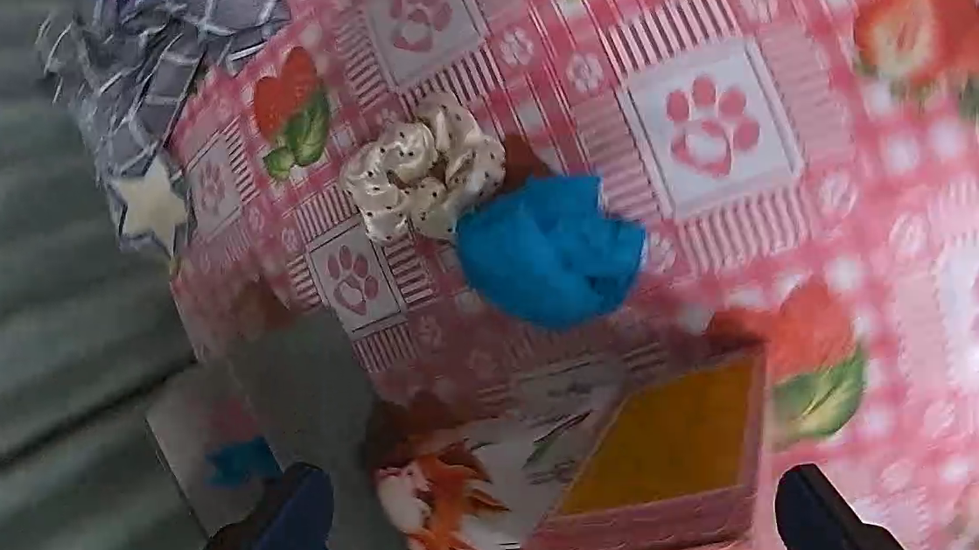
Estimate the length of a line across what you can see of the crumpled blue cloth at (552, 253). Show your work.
Real size ≈ 6.7 cm
Edges: (480, 295), (618, 217)
Apparent size = √((618 − 480)² + (295 − 217)²) = 159 px
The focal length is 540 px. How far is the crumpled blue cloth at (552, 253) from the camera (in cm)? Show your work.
Distance = focal length × real size / apparent size = 540 × 6.7 / 159 = 22.8 cm
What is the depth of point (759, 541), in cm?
13.1
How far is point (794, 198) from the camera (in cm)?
23.1
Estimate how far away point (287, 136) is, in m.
0.333
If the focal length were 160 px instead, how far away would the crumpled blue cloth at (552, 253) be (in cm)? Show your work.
Distance = focal length × real size / apparent size = 160 × 6.7 / 159 = 6.7 cm
